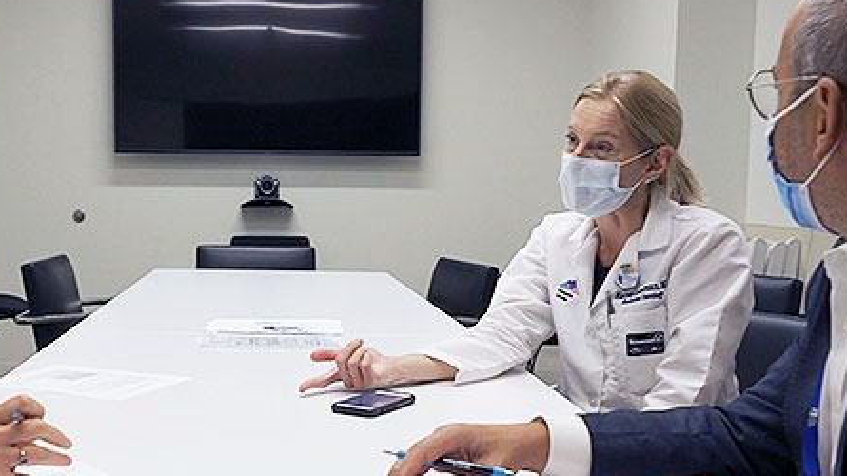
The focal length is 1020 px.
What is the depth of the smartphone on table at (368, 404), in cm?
174.4
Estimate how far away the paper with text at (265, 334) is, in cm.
255.5
